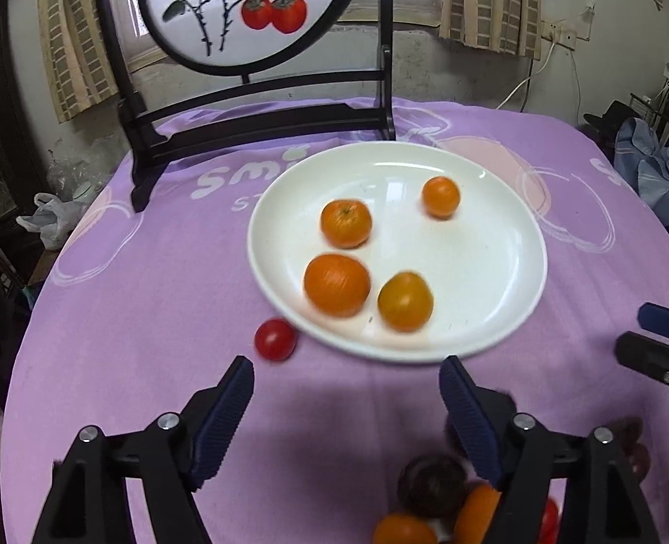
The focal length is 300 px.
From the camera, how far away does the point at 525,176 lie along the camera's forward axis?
1.019 feet

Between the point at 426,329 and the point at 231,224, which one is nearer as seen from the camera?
the point at 426,329

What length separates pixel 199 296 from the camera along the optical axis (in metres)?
0.242

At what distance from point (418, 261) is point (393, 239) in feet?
0.106

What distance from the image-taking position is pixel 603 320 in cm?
19.2

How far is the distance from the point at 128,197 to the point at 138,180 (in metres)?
0.039

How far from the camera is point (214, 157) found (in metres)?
0.389

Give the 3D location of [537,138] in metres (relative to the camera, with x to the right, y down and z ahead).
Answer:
(0.328, -0.223, 0.376)

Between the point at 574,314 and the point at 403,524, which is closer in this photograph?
the point at 403,524

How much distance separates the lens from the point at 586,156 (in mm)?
351

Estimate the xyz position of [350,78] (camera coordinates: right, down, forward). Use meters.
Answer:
(0.017, -0.234, 0.310)

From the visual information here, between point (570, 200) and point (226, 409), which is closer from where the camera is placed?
point (226, 409)

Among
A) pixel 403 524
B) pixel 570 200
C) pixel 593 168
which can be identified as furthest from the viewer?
pixel 593 168

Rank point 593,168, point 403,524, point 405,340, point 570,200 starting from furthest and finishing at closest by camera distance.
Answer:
point 593,168 > point 570,200 > point 405,340 > point 403,524

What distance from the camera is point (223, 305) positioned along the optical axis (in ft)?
0.774

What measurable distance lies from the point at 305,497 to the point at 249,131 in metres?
0.400

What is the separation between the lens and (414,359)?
16.3cm

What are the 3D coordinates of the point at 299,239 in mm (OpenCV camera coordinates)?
(-31, -29, 267)

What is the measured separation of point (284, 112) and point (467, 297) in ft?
1.025

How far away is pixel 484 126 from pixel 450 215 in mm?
236

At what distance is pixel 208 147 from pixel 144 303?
23.8 centimetres

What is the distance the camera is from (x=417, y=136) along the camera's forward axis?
0.385m

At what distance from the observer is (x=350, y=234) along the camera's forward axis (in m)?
0.240
